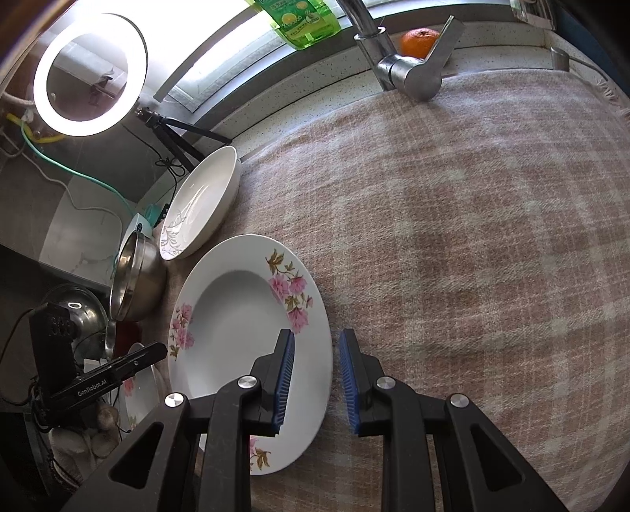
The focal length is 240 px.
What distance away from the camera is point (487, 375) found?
0.106 m

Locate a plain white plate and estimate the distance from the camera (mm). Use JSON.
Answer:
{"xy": [205, 205], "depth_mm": 326}

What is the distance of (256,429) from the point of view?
0.063 meters

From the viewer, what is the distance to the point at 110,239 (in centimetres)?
54.3

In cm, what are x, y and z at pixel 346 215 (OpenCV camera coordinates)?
(2.4, -4.5, 18.6)

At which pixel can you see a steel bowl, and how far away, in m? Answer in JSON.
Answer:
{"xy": [136, 275], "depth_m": 0.256}

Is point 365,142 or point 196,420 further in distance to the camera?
point 365,142

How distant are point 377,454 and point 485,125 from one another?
262 mm

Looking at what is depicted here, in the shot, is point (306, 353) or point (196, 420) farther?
point (306, 353)

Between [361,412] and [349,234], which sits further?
[349,234]

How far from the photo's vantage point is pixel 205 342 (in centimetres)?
22.1

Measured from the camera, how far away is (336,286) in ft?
0.567

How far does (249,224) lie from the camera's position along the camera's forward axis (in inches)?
9.48

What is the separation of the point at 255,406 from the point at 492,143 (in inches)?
8.80

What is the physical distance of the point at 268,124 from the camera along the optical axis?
37.7 cm

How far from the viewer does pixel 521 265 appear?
11.0 cm

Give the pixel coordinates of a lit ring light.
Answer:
(91, 75)

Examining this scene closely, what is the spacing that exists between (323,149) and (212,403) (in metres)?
0.234

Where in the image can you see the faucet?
(409, 66)

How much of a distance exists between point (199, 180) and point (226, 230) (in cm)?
15.1

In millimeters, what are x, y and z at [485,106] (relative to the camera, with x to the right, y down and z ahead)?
(154, -151, 140)
